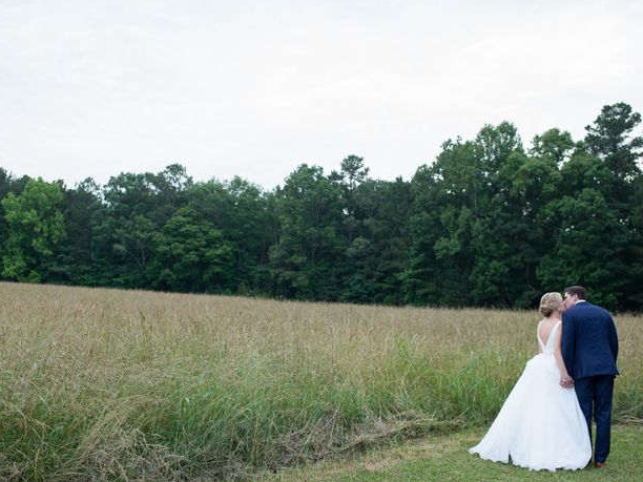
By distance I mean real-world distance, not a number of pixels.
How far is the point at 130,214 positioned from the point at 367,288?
26.3 m

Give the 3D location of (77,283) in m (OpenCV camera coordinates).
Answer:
(-23.82, 4.10, 53.90)

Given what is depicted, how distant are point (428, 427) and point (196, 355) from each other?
3.23m

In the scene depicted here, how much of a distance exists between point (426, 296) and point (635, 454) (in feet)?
117

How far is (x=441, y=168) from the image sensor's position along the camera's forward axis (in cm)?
4431

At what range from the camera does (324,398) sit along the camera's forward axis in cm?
706

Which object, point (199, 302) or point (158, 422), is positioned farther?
point (199, 302)

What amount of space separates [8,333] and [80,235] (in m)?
54.7

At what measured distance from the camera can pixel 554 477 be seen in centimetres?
577

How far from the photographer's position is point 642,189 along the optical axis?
3092cm

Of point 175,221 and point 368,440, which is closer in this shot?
point 368,440

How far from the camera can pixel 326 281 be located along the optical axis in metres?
47.3

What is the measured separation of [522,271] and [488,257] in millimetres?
2826

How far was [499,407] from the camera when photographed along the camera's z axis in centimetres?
837

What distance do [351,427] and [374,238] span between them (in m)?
41.1

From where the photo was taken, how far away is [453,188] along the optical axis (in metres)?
42.6

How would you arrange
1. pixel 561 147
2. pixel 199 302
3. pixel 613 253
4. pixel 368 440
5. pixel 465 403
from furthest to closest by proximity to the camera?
pixel 561 147
pixel 613 253
pixel 199 302
pixel 465 403
pixel 368 440

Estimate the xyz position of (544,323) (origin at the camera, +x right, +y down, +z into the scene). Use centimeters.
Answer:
(271, 101, 668)

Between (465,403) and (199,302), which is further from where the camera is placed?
(199,302)

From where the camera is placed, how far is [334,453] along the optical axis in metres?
6.25

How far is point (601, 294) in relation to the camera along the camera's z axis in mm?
32715

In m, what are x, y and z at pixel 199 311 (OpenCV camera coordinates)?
(-2.77, 1.59, 12.50)

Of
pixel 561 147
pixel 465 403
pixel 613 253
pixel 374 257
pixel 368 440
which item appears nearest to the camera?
pixel 368 440
